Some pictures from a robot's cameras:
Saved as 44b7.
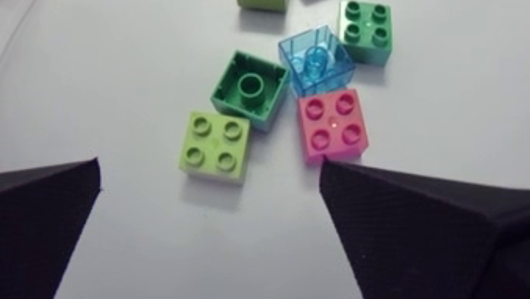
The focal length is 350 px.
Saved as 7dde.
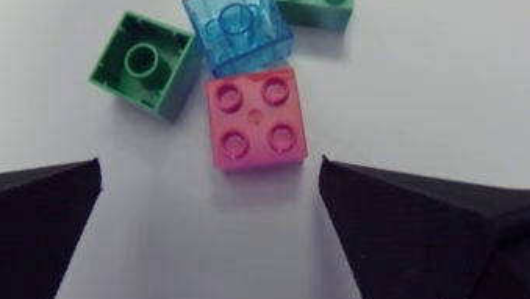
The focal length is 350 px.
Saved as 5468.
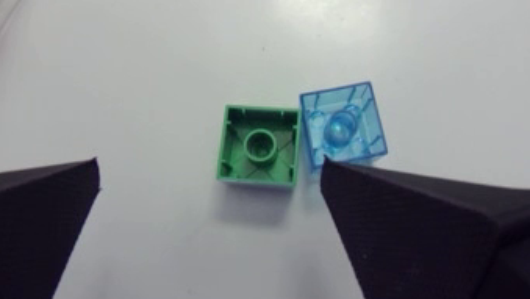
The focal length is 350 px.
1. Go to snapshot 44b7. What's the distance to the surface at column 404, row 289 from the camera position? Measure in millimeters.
Estimated at 71 mm.
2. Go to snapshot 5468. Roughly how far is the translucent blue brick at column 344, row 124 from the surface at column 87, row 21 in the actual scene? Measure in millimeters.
I'd say 163 mm.
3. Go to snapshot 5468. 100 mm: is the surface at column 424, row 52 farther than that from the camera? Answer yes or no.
yes
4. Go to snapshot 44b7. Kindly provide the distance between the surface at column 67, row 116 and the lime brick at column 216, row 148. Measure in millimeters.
That's roughly 109 mm.
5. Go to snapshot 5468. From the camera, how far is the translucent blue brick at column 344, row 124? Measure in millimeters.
Somewhere near 147 mm.
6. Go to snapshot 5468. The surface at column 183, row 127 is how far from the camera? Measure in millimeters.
Approximately 170 mm.
